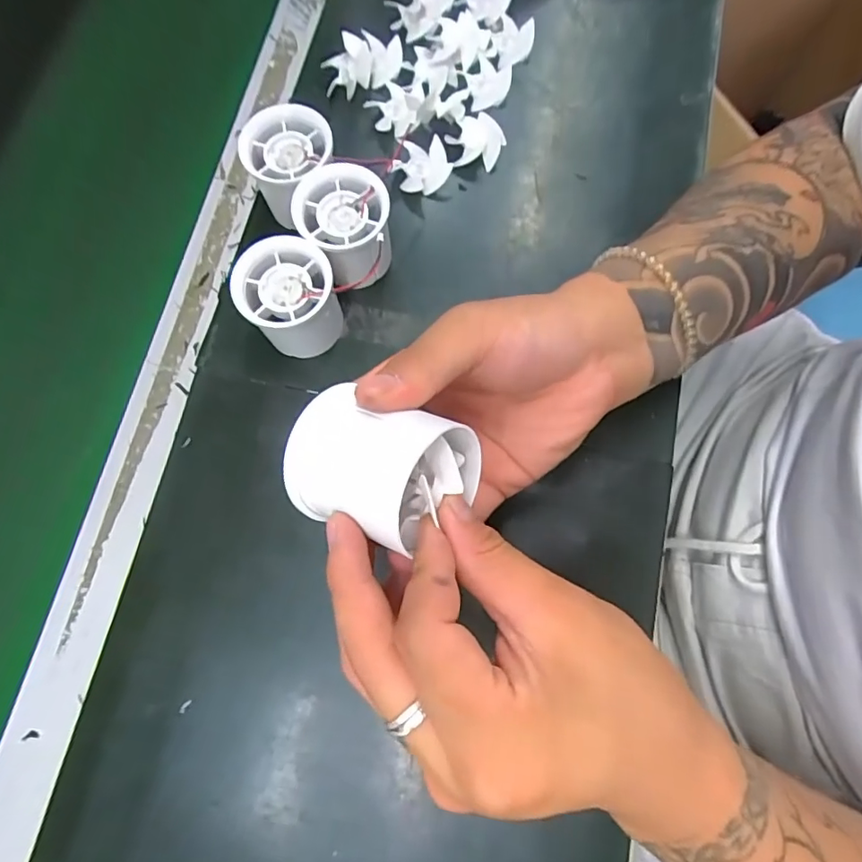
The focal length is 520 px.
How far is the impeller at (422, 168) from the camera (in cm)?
36.2
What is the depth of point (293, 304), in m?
0.292
